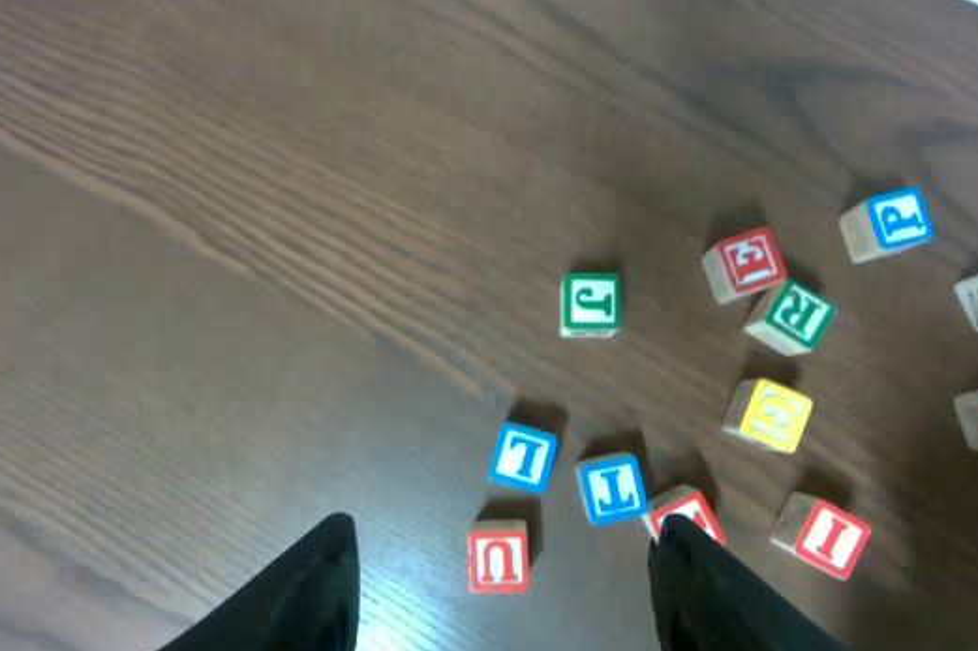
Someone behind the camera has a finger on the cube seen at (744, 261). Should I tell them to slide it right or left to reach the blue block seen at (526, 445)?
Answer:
Left
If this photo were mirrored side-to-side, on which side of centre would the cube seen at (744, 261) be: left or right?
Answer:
Left
